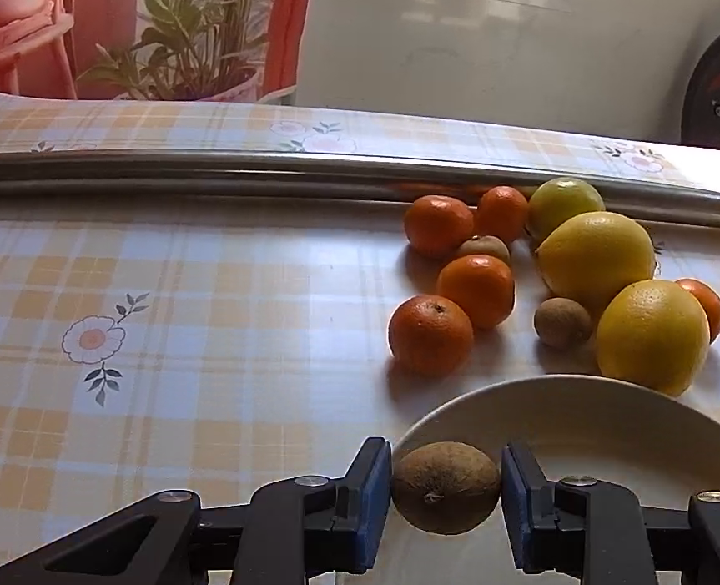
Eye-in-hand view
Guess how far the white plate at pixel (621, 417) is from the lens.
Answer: 24.5 cm
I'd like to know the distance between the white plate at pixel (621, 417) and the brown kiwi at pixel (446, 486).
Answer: 15.0 cm
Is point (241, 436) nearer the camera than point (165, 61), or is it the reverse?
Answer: point (241, 436)
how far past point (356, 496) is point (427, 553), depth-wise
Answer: 9.9 cm
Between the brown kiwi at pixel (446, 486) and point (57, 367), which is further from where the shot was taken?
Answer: point (57, 367)
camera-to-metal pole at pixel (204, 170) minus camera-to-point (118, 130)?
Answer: -7.6 cm
